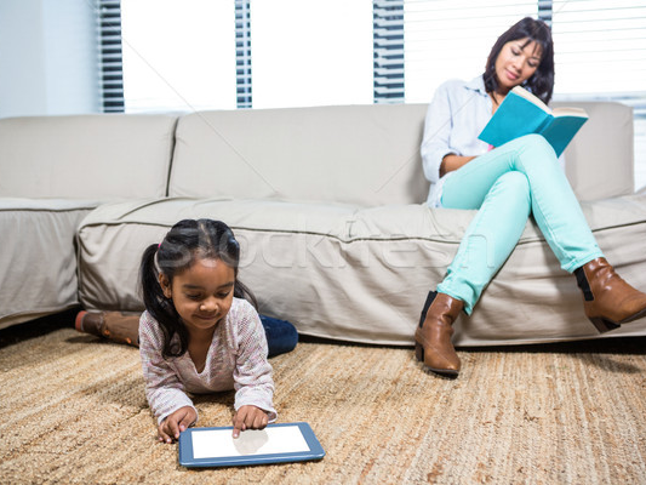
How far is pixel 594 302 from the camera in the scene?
116 centimetres

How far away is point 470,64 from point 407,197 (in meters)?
1.04

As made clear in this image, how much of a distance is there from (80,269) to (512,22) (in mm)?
2016

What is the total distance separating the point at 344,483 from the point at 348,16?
2.40 metres

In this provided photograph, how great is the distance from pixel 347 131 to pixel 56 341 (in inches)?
42.3

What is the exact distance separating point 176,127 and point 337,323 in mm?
1083

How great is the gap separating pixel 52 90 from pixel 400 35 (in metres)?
1.67

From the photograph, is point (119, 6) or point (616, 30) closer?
point (616, 30)

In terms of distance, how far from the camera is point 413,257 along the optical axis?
1339 millimetres

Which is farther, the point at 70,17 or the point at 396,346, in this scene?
the point at 70,17

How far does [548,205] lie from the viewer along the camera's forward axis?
124cm

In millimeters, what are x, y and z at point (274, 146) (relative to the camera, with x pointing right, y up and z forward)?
(-162, 323, 1950)

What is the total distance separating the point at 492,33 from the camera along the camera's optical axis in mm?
2539

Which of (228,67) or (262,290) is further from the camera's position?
(228,67)

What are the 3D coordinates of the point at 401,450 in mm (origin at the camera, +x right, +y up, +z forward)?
(111, -293, 821)

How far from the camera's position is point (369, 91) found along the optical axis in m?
2.70

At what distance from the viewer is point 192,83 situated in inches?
111

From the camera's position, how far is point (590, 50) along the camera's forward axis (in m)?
2.42

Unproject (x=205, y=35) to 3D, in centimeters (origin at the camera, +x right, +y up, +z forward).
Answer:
(-57, 100, 281)

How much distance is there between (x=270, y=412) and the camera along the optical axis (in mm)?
902

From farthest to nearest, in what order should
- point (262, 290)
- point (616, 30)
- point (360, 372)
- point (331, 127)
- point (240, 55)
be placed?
point (240, 55) → point (616, 30) → point (331, 127) → point (262, 290) → point (360, 372)

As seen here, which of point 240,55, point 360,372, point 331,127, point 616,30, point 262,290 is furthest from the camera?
point 240,55

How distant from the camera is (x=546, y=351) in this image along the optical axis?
136cm
